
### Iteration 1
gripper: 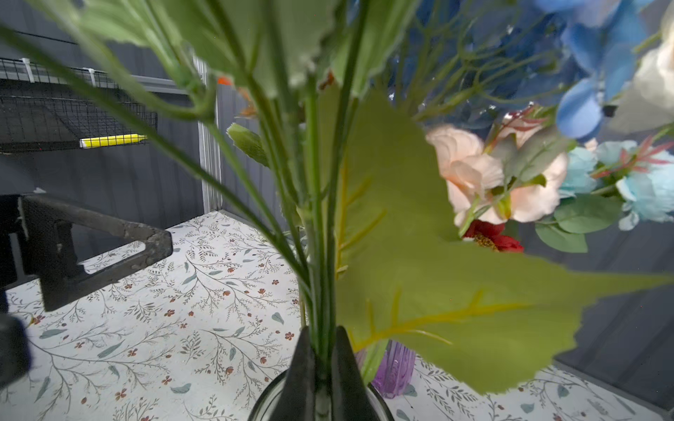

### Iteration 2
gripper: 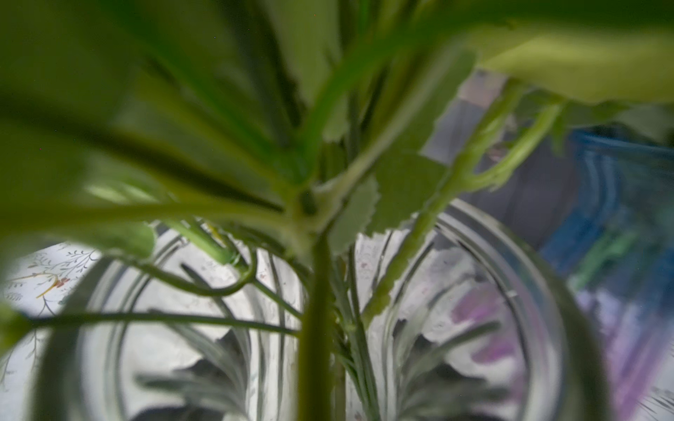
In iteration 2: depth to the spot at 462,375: 0.11 m
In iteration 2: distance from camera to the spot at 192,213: 0.07 m
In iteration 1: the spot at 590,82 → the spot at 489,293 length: 0.09 m
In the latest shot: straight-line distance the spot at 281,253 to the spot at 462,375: 0.11 m
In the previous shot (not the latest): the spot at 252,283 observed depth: 0.55 m
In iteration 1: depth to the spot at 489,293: 0.09 m
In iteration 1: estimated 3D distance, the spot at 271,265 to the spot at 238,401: 0.30 m
